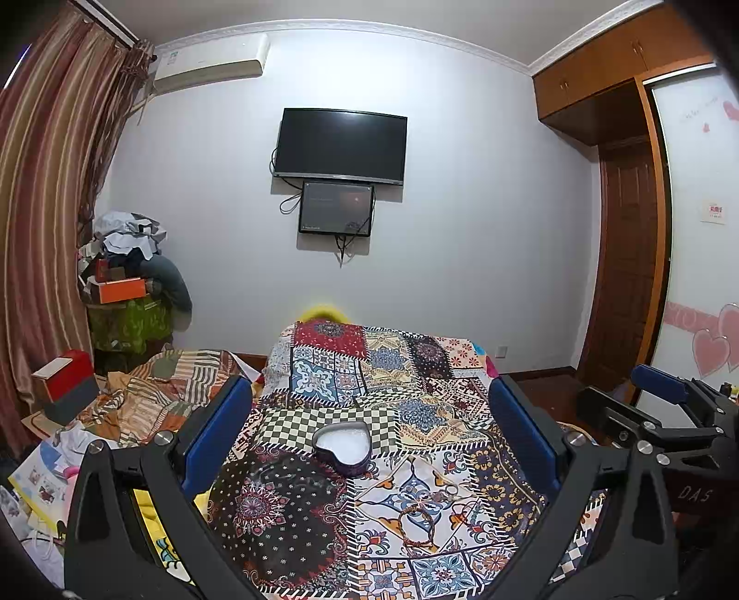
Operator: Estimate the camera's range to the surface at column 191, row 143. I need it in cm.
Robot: 134.0cm
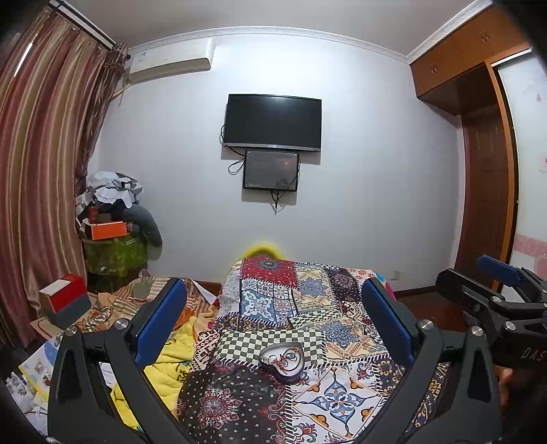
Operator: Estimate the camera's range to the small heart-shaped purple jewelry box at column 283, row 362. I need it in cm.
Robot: 37.2cm
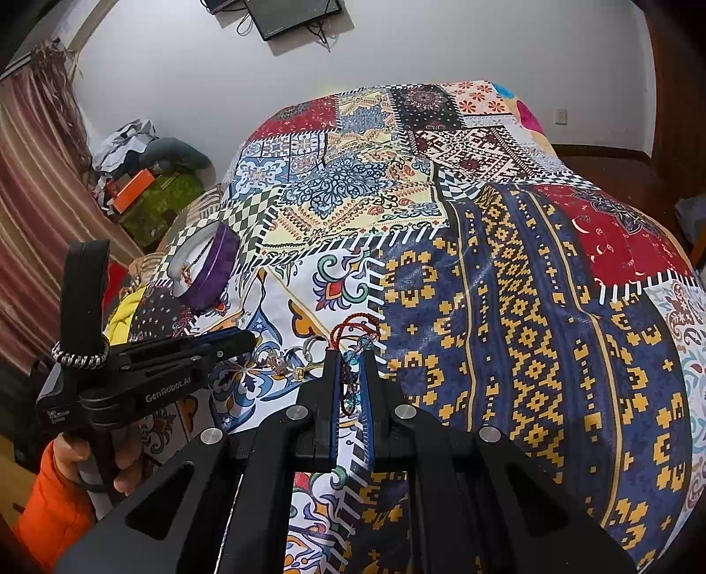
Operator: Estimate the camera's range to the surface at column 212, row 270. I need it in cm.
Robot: 25.5cm
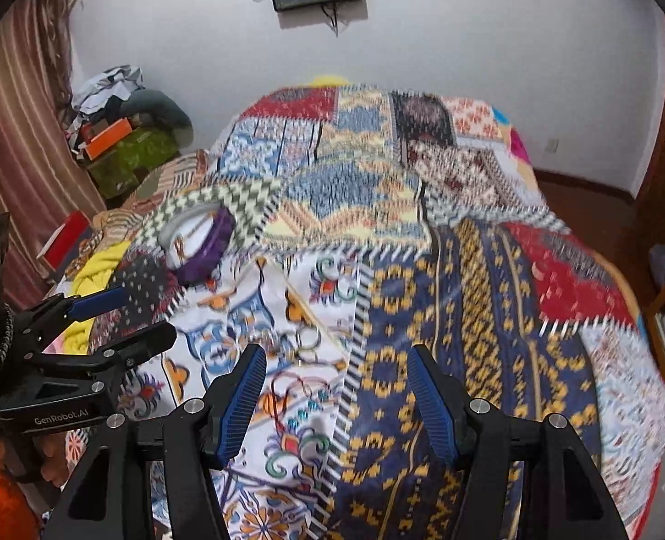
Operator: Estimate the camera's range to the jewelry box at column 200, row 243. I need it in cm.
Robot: 29.4cm
